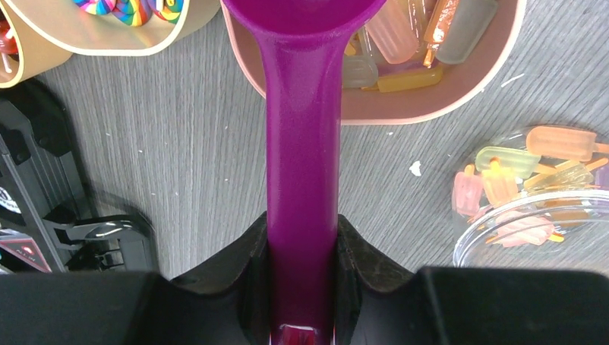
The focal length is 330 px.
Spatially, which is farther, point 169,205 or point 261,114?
point 169,205

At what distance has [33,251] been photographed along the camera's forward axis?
0.945 feet

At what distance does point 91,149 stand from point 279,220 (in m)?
0.230

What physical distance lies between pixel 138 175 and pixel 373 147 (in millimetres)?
190

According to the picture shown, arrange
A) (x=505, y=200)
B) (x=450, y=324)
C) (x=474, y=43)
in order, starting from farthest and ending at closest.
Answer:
(x=505, y=200) → (x=474, y=43) → (x=450, y=324)

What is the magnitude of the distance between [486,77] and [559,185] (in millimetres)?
87

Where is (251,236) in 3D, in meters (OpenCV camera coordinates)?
(-0.017, 0.021, 0.107)

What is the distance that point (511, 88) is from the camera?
0.497 ft

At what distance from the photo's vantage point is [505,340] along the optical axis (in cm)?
3.0

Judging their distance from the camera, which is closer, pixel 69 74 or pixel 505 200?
pixel 505 200

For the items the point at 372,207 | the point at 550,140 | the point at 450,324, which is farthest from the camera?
the point at 372,207

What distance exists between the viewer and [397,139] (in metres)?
0.183

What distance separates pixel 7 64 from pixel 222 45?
13.0 centimetres

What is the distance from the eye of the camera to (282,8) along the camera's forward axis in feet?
0.295

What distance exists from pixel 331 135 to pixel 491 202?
0.418ft

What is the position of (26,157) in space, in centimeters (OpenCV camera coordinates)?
(-18.5, -1.0, 21.8)

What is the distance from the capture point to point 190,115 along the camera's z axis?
21.4 centimetres

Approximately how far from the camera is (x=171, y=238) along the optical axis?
12.00 inches

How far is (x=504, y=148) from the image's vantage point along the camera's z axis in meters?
0.164

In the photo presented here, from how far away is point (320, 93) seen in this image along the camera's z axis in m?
0.097

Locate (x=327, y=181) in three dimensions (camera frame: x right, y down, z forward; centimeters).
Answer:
(0.7, 0.3, 10.1)

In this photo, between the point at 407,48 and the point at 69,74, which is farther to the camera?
the point at 69,74

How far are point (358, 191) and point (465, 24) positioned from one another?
115 millimetres
